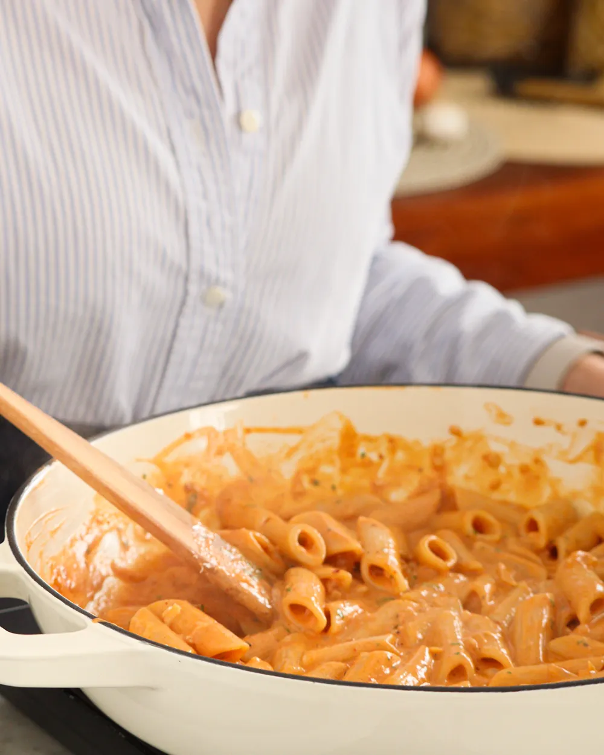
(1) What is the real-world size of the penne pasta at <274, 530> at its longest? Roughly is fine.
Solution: Roughly 0.05 m.
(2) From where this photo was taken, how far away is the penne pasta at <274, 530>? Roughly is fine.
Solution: The depth is 0.58 m.
